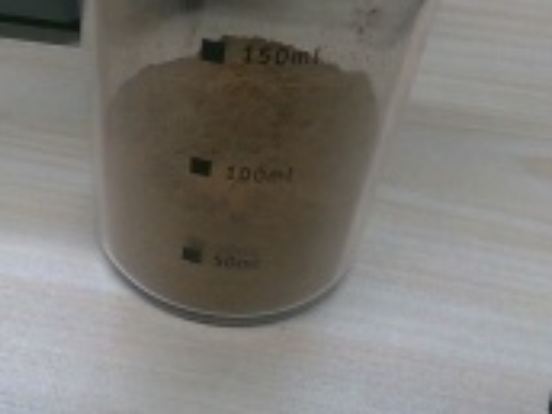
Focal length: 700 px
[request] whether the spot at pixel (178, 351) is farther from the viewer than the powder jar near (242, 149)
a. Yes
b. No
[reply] a
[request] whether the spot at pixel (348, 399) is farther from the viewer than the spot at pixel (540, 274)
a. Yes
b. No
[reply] b
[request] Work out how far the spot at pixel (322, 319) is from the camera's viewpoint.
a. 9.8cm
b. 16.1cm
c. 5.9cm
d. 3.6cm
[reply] b
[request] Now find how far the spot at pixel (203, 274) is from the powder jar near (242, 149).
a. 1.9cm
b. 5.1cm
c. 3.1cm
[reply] c
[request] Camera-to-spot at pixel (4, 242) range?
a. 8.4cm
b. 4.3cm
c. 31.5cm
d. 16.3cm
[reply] d
